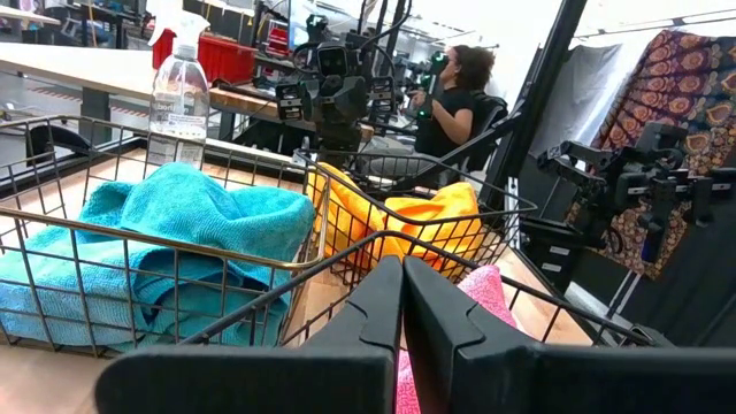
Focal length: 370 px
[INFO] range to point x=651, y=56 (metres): 2.544
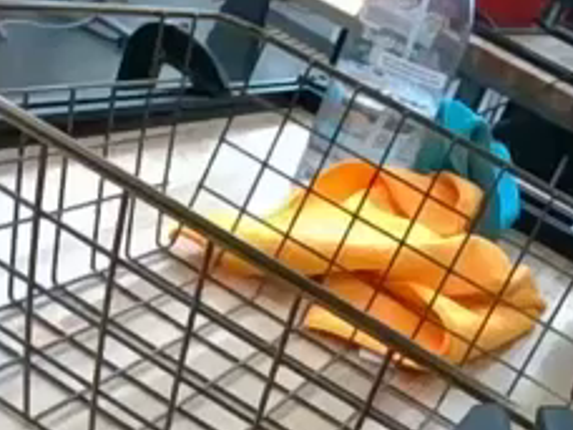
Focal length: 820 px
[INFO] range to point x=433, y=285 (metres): 0.489
